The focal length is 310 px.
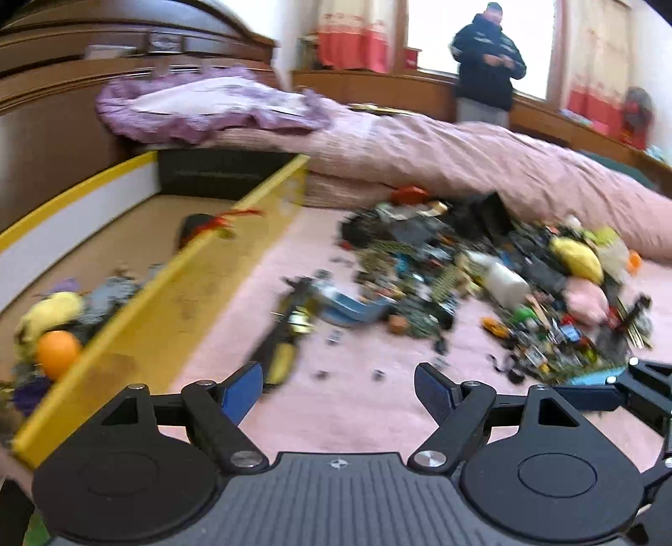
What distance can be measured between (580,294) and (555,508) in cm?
38.3

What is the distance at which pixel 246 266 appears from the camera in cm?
33.0

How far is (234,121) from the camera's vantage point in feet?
1.547

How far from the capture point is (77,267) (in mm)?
321

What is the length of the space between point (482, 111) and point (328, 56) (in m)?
1.243

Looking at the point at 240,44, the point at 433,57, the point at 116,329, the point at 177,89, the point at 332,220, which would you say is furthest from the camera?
the point at 433,57

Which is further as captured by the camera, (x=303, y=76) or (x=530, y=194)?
(x=303, y=76)

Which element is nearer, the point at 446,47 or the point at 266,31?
the point at 266,31

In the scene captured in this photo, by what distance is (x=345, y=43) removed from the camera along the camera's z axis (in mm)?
1855

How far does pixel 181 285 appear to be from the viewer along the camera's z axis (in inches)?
8.07

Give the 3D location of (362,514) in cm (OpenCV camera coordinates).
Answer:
(0.4, 3.8, 4.4)

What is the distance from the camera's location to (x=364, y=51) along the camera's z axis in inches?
73.60

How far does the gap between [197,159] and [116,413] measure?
1.773 feet

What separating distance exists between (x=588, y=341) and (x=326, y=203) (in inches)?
17.36

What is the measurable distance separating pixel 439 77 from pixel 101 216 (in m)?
2.654

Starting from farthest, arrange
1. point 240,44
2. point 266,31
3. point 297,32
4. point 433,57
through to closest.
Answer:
point 433,57
point 297,32
point 266,31
point 240,44

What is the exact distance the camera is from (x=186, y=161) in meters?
0.495

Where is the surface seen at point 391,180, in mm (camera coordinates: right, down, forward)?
(86, -187, 494)

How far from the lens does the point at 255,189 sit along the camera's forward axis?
0.499m

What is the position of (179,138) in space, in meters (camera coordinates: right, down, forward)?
(-0.306, -0.296, 0.490)

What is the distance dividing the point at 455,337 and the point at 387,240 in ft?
0.599

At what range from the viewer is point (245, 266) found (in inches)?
12.85

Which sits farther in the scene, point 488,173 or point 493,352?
point 488,173
